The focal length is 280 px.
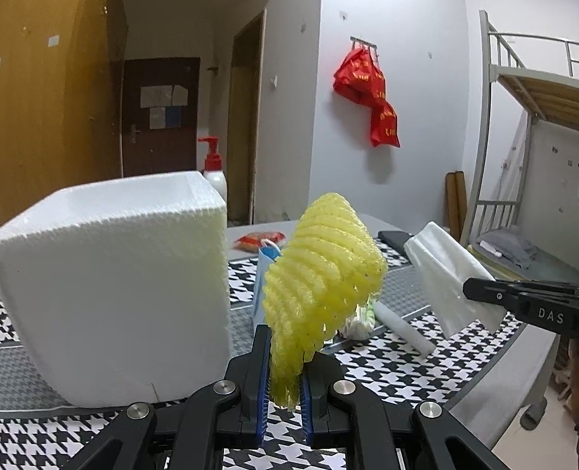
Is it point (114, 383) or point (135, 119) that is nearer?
point (114, 383)

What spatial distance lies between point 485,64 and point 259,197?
1.847 metres

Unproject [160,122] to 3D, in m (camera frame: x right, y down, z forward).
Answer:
(-1.708, -1.551, 3.300)

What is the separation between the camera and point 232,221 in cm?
308.1

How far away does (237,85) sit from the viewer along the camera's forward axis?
2556 mm

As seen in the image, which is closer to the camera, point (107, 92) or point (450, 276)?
point (450, 276)

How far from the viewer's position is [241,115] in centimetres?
268.3

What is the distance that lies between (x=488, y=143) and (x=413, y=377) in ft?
8.137

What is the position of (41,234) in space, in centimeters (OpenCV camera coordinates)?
(-14.3, -0.5, 11.7)

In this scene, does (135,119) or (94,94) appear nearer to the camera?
(94,94)

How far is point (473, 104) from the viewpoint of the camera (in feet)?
6.385

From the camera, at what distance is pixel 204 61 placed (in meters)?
3.245

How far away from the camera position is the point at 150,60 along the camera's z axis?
2.902 metres

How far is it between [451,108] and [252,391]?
2522 millimetres

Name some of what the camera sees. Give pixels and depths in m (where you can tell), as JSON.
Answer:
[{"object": "yellow foam net", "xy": [322, 270]}, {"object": "white foam box", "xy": [120, 289], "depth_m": 0.148}]

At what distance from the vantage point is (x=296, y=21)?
1.418m

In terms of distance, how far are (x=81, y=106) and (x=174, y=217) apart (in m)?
1.771

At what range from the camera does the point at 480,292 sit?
0.637 ft
